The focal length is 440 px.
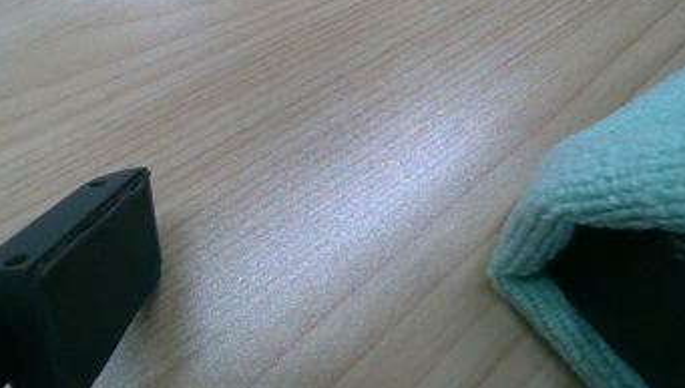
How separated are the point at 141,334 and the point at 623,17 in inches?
6.31

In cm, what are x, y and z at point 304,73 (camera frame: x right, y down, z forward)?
(-1.1, -3.3, 12.0)

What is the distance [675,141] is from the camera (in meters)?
0.067

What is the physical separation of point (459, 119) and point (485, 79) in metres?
0.016

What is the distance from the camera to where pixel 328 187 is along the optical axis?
4.17 inches

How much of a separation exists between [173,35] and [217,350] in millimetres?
88

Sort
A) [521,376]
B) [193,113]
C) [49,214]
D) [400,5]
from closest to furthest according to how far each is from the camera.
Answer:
[49,214] < [521,376] < [193,113] < [400,5]

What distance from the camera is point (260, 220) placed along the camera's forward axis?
0.332 feet

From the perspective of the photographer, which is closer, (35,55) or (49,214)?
(49,214)

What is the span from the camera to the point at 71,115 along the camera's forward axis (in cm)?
10.9

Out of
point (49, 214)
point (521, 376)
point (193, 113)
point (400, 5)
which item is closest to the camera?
point (49, 214)

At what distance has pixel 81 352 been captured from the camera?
2.48 inches

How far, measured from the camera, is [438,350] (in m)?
0.092

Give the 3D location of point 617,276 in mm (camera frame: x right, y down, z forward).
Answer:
(46, 14, 75)

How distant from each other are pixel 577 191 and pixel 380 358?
4.9 cm

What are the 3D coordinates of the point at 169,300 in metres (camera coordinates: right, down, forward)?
(-0.037, 0.023, 0.092)

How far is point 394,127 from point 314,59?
3.1 centimetres

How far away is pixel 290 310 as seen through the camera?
0.306 feet

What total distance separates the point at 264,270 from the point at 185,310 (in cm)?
1.9

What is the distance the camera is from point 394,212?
0.104 metres

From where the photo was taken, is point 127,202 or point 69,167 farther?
point 69,167

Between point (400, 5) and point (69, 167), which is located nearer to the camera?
point (69, 167)

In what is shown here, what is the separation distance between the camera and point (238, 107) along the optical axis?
11.4cm
